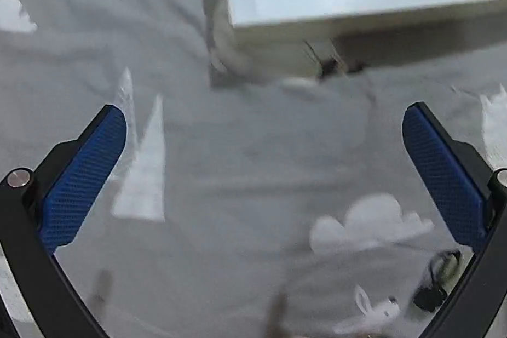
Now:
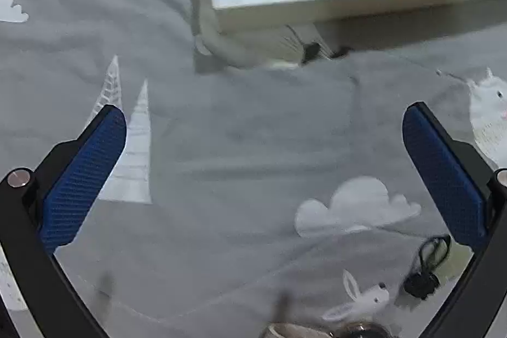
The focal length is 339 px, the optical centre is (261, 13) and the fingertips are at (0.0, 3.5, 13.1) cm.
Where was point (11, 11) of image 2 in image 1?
[19, 19]
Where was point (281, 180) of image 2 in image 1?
[296, 197]
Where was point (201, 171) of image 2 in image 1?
[216, 188]
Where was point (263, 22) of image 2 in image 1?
[280, 37]
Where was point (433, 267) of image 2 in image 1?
[443, 281]
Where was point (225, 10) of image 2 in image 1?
[243, 25]
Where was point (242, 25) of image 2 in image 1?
[259, 40]
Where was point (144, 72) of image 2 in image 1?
[158, 87]
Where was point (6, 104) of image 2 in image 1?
[15, 115]
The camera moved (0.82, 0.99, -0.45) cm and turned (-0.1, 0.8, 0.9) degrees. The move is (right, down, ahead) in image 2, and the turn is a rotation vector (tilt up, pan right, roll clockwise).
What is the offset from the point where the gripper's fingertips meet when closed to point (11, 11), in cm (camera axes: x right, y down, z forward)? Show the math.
Match in image 1: (19, 19)
Lens distortion: too large to triangulate
Depth by eye: about 23.6 cm
Right of the camera: about -21.7 cm
Down from the camera: about -0.2 cm
From the fingertips = (right, down, depth) - fingertips = (-21.7, -0.2, 23.6) - (0.0, 3.5, 13.1) = (-21.7, -3.7, 10.5) cm
Would closing now pinch that exact spot? no
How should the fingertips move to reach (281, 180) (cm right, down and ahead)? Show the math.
Match in image 1: (296, 197)
Lens distortion: too large to triangulate
Depth by eye: about 18.8 cm
Right of the camera: about 1.2 cm
Down from the camera: about 10.1 cm
From the fingertips = (right, down, depth) - fingertips = (1.2, 10.1, 18.8) - (0.0, 3.5, 13.1) = (1.2, 6.6, 5.7) cm
Would closing now pinch that exact spot? no
